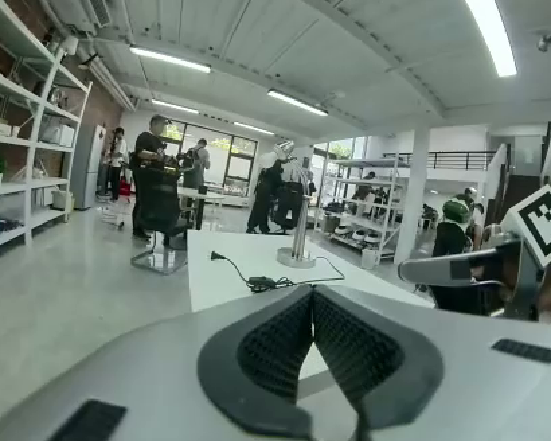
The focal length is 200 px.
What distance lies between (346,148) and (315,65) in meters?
3.17

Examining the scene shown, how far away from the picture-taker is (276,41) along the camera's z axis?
2.03m

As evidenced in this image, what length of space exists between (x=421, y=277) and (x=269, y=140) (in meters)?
5.57

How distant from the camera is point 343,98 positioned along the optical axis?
10.315ft

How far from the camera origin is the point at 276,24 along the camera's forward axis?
1732 mm

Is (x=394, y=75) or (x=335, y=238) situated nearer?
(x=394, y=75)

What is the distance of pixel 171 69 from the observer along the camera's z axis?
10.253ft

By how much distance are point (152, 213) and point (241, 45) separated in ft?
8.12

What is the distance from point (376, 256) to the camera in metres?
2.99

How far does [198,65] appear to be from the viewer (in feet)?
7.60

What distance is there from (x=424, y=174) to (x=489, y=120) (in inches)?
54.99

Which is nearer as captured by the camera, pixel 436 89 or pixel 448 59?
pixel 448 59

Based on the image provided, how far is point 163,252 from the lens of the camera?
245.5 centimetres

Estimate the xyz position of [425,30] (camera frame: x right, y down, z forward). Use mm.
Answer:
(1444, -1881, 1135)

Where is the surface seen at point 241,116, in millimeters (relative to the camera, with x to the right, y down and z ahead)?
(-937, -2607, 4749)

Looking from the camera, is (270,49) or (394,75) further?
(270,49)

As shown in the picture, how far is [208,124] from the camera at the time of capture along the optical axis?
4906mm
